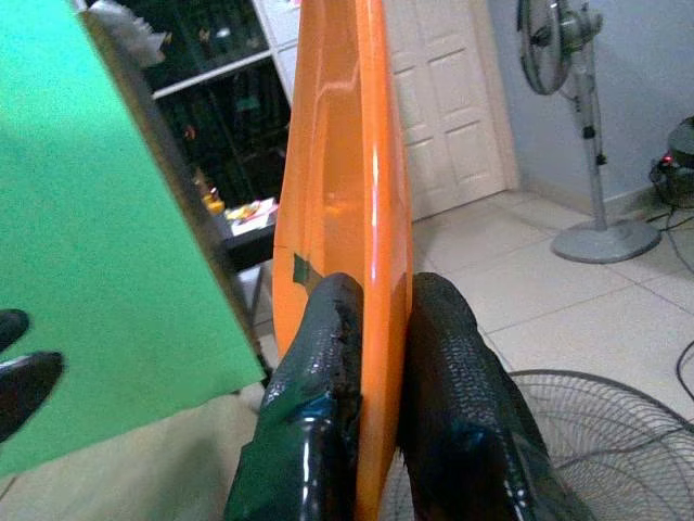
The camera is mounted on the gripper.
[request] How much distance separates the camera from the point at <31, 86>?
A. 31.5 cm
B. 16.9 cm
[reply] A
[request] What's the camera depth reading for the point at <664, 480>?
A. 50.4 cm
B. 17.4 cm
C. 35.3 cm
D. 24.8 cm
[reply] A
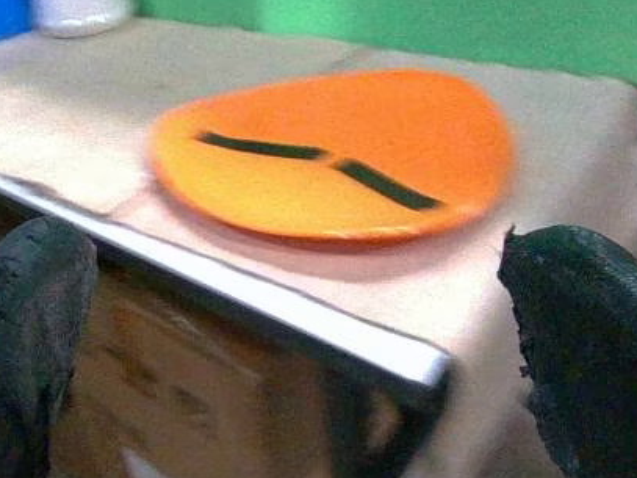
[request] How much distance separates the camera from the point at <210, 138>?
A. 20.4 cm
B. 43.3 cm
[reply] B
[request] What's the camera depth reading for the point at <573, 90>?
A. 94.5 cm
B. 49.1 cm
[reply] B
